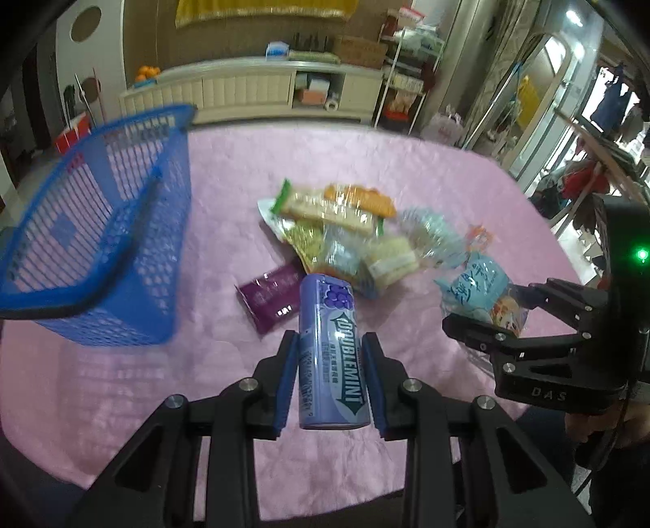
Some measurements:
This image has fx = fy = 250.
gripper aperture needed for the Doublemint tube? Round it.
about 0.03 m
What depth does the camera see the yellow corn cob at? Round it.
I can't spot any yellow corn cob.
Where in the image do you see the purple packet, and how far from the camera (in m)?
270,299, 0.24 m
